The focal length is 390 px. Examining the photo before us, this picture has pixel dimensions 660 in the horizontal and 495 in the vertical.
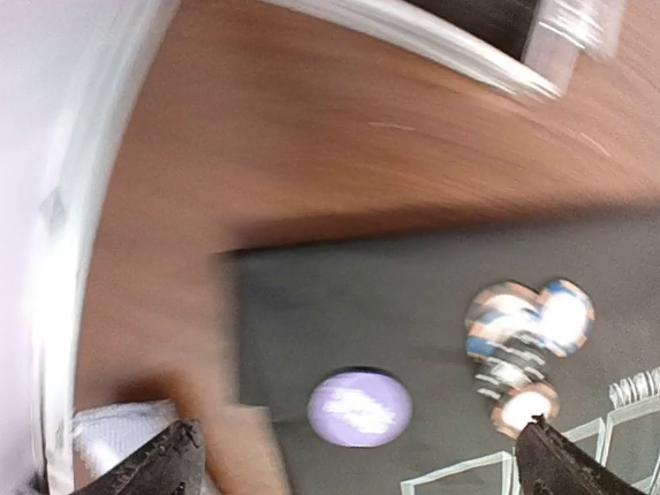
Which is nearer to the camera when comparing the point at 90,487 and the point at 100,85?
the point at 90,487

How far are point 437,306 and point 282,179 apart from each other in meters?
0.103

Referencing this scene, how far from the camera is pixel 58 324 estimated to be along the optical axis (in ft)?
0.670

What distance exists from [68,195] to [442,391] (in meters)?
0.248

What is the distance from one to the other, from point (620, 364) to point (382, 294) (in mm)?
176

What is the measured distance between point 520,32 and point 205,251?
0.204 m

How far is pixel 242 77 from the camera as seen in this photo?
0.192 metres

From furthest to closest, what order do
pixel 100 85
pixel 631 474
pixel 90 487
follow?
1. pixel 631 474
2. pixel 100 85
3. pixel 90 487

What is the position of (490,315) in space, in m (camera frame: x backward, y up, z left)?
(-0.190, -0.036, -0.084)

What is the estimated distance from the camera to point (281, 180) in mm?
196

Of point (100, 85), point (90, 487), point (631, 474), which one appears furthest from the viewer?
point (631, 474)

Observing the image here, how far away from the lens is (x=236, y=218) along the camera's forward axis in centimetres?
19.8

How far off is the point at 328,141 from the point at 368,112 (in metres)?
0.026

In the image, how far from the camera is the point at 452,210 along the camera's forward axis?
0.646 feet

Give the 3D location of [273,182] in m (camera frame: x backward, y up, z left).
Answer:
(-0.196, 0.033, 0.029)

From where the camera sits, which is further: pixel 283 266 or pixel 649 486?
pixel 649 486

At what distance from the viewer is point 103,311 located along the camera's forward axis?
0.203 m

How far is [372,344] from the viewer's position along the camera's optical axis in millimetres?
195

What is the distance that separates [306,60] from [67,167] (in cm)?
15.5

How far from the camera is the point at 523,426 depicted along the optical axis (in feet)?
0.643

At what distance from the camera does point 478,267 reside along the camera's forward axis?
0.190 meters

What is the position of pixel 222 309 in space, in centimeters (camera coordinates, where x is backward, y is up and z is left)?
(-20.2, -3.3, 5.8)

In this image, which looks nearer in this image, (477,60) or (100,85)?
(477,60)
